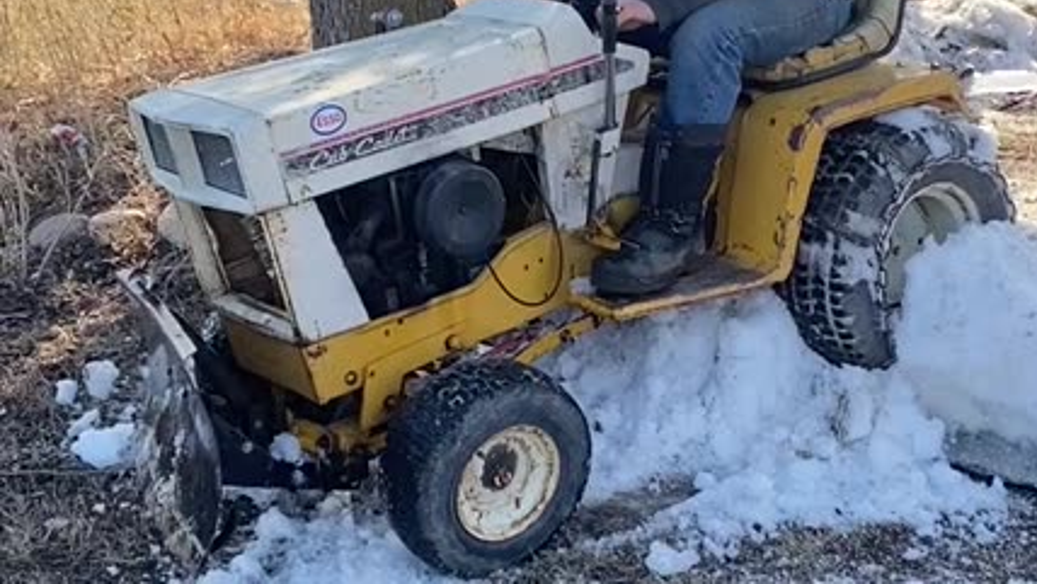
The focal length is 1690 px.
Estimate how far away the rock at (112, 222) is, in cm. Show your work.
Edges: (96, 239), (144, 211)
Actual size ≈ 20.0 cm
Apparent size = √((144 - 96)² + (239 - 211)²) = 56 px
Depth = focal length × actual size / apparent size = 1690 × 20.0 / 56 = 603.6 cm
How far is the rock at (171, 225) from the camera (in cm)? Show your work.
Edges: (167, 204), (184, 248)
Actual size ≈ 16.6 cm
Apparent size = √((184 - 167)² + (248 - 204)²) = 47 px
Depth = focal length × actual size / apparent size = 1690 × 16.6 / 47 = 596.9 cm
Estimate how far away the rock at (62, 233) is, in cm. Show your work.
Edges: (29, 239), (89, 219)
Actual size ≈ 22.8 cm
Apparent size = √((89 - 29)² + (239 - 219)²) = 63 px
Depth = focal length × actual size / apparent size = 1690 × 22.8 / 63 = 611.6 cm
